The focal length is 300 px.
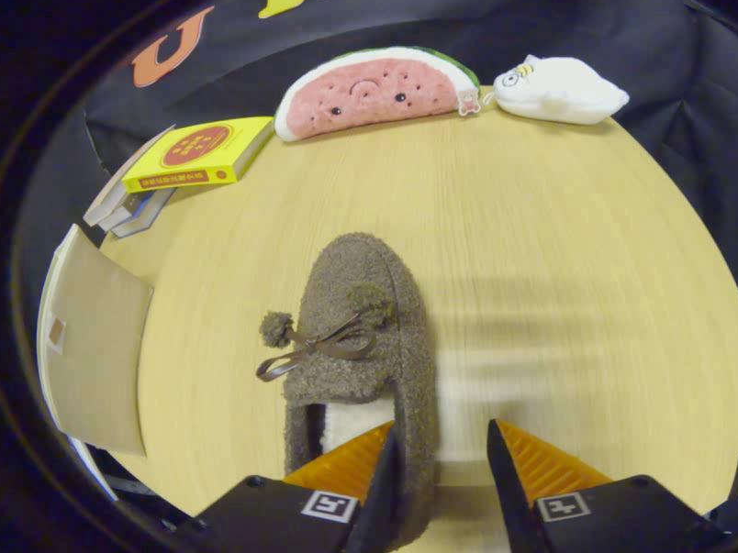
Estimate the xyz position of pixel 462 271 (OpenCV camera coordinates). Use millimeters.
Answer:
(71, -4, 221)

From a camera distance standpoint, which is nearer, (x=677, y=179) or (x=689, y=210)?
(x=689, y=210)

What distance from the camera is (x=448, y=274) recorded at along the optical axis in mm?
222

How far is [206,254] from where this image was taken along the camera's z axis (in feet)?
1.082

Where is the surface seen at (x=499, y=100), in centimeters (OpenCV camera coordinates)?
(16.4, -30.6, 33.1)

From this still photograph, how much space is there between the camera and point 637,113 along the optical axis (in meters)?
0.420

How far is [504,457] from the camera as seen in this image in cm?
9.0

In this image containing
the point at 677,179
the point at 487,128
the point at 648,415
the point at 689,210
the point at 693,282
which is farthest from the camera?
the point at 677,179

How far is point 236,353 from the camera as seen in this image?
23.0cm

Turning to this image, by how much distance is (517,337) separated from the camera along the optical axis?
17.6 cm

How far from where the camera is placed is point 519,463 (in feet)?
0.258

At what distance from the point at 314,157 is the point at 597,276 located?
15.43 inches

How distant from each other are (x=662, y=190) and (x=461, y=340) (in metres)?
0.352

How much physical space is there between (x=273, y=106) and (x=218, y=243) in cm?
55.4

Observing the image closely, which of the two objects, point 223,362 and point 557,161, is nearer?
point 223,362

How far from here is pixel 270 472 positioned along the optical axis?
161 millimetres

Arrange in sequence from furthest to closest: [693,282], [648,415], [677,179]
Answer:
1. [677,179]
2. [693,282]
3. [648,415]

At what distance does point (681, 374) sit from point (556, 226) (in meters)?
0.190

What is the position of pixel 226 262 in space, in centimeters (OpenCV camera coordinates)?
(-16.5, -2.0, 30.6)

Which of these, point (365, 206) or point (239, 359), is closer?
point (239, 359)

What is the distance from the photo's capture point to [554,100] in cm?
26.8

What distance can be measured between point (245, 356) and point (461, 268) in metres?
0.197

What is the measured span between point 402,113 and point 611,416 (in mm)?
465
